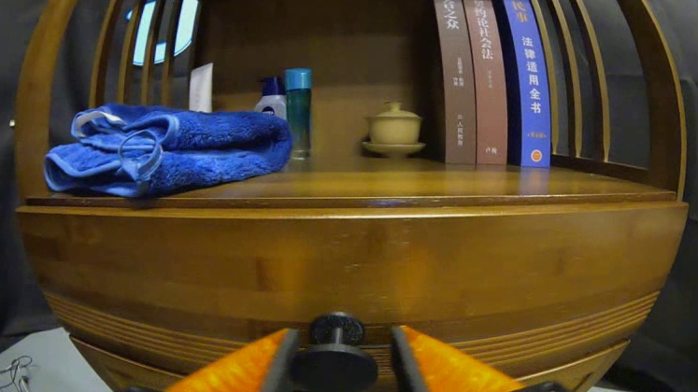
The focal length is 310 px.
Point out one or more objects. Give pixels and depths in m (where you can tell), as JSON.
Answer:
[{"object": "saucer", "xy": [394, 149], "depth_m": 0.389}, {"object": "wooden countertop", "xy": [413, 185]}, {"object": "folded blue towel", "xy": [170, 147], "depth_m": 0.168}]

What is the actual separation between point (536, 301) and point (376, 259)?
97 millimetres

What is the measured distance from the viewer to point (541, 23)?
270 mm

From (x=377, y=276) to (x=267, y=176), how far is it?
0.139 metres

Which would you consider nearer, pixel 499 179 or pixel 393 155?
pixel 499 179

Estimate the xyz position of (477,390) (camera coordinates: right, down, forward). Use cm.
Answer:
(4.3, 7.2, 7.4)

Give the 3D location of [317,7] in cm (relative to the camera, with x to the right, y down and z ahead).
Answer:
(-5.3, -37.3, 43.0)

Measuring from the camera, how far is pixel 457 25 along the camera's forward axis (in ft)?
0.924

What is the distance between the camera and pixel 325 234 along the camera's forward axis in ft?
0.431

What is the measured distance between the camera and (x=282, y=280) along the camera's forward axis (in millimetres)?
136

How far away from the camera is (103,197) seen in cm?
14.5

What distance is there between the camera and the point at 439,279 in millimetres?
133

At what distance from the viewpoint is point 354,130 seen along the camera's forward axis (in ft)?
1.556

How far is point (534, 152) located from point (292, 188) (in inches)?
10.67

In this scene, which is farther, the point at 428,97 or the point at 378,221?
the point at 428,97

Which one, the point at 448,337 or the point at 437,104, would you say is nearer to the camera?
the point at 448,337

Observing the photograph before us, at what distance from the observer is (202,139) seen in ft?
0.612
